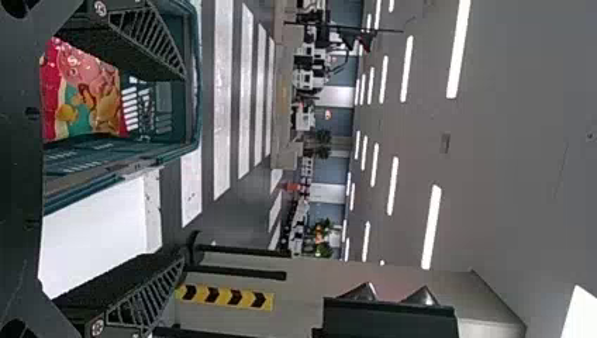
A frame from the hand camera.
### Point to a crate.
(189,111)

